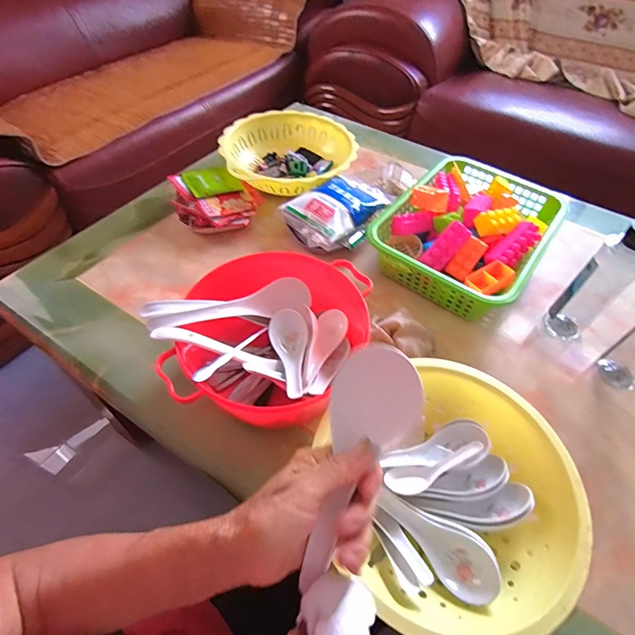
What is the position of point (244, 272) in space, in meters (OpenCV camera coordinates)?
(-0.092, -0.056, 0.497)

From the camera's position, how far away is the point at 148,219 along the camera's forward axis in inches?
26.81

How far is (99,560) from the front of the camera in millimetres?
276

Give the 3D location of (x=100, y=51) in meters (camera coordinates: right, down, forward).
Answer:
(-0.756, -0.925, 1.363)

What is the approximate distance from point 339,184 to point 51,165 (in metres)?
0.707

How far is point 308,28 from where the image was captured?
55.35 inches

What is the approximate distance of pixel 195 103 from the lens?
45.36 inches

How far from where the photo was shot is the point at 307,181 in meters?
0.677

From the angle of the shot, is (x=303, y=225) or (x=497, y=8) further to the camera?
(x=497, y=8)

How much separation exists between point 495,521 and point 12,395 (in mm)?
1208

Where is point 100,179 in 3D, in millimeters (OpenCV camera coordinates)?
(-546, -346, 986)

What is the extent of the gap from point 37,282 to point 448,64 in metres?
1.340

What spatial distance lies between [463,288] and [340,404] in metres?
0.295

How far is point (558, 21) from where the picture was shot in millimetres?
1303

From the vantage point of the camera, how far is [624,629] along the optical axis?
357mm

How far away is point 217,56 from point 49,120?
563 millimetres

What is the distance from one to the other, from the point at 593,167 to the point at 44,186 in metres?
1.413

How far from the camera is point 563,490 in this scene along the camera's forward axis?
14.86 inches

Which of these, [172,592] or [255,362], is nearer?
[172,592]

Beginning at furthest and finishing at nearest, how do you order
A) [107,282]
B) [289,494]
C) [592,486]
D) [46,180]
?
[46,180] → [107,282] → [592,486] → [289,494]

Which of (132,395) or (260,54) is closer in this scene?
(132,395)

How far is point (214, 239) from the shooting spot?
642 millimetres

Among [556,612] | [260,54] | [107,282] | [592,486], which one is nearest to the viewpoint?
[556,612]
